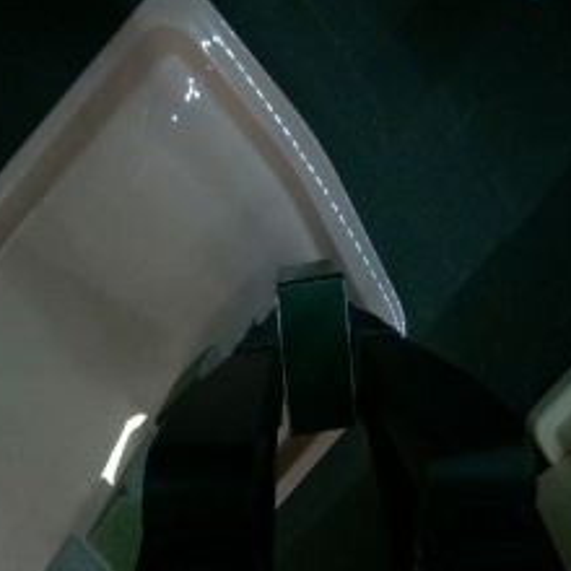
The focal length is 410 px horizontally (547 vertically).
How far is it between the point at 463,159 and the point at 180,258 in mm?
125

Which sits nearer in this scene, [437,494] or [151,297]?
[437,494]

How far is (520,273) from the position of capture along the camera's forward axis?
175mm

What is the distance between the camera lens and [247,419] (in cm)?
8.2

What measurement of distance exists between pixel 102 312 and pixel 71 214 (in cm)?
3.4

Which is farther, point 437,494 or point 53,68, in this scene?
point 53,68

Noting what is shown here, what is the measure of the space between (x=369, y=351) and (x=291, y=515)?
0.10 meters

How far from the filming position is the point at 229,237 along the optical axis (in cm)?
17.3

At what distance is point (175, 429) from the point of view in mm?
78

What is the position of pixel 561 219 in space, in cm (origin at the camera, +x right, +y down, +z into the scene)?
(12.1, -2.2, 17.3)

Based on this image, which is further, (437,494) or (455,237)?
(455,237)

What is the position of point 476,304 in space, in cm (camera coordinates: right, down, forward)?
(8.3, 0.6, 17.6)

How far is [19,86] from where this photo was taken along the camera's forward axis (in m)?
0.17

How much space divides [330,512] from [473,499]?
0.12 m

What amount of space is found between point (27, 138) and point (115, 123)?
38 millimetres

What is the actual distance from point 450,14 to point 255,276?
0.12 m

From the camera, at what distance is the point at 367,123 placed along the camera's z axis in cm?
17.1

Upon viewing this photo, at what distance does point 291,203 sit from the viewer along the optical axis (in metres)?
0.17

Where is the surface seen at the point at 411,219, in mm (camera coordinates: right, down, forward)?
(54, -21, 174)

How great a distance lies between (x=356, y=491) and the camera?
0.604 feet

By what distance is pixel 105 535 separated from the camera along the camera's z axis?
146 millimetres
